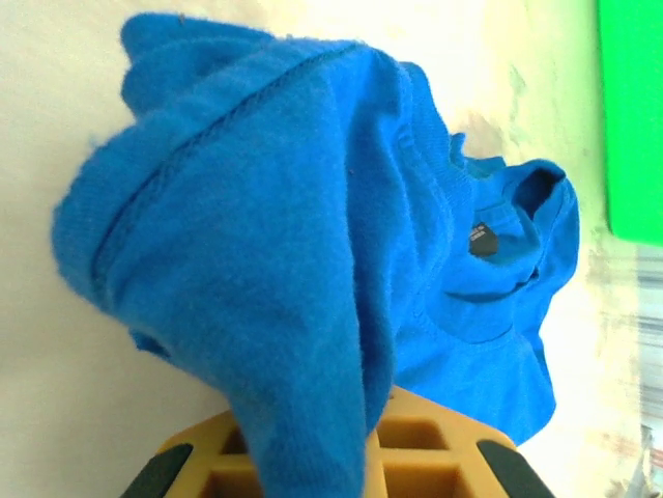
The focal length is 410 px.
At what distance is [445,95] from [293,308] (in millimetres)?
206

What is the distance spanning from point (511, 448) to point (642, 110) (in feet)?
1.536

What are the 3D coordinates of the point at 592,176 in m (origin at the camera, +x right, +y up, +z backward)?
(0.273, 0.072, -0.412)

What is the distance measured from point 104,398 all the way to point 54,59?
0.091m

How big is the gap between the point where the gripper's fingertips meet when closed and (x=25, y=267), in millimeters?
81

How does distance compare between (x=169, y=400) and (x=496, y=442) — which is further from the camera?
(x=169, y=400)

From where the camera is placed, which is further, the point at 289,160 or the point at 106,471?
the point at 106,471

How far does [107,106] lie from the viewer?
0.110m

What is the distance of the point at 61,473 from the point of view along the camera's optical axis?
0.343ft

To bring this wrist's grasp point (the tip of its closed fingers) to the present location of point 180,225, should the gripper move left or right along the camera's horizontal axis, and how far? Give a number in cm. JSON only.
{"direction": "left", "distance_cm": 2.1}

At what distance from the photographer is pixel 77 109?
0.105 meters

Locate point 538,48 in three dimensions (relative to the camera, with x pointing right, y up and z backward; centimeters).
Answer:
(16.5, 15.5, -31.3)

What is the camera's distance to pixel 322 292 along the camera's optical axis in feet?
0.187

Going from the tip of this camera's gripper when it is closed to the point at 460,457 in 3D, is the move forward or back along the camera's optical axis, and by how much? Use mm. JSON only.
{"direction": "back", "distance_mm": 35}

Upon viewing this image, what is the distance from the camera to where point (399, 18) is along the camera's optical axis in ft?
0.641

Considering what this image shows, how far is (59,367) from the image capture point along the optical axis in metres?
0.104

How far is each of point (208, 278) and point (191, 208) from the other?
0.40 inches

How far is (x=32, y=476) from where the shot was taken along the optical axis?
100 mm

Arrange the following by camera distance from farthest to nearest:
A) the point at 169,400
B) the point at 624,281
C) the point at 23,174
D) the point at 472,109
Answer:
1. the point at 624,281
2. the point at 472,109
3. the point at 169,400
4. the point at 23,174

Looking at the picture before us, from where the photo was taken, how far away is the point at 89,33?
0.351 ft

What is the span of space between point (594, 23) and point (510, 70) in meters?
0.218

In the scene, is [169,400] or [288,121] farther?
[169,400]

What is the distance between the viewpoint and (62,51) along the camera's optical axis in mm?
103

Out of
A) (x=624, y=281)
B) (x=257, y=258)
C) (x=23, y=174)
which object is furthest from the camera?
(x=624, y=281)

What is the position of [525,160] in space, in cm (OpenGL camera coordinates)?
(14.8, 6.4, -29.9)

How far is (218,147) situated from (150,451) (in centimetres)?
10.4

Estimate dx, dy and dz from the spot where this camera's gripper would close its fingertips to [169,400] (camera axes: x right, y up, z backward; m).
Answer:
(-0.049, -0.013, -0.029)
